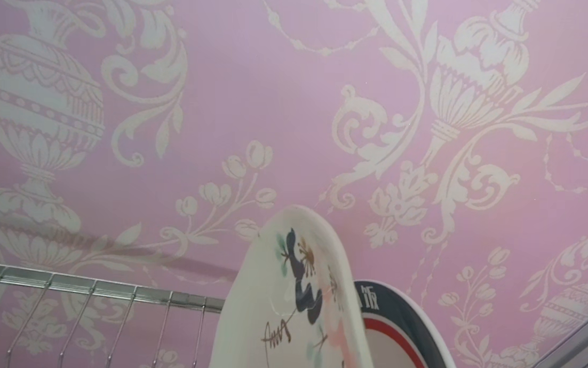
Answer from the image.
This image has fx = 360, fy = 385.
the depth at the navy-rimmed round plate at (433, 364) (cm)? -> 15 cm
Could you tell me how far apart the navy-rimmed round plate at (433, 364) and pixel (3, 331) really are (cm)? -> 46 cm
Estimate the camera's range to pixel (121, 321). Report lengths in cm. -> 43 cm
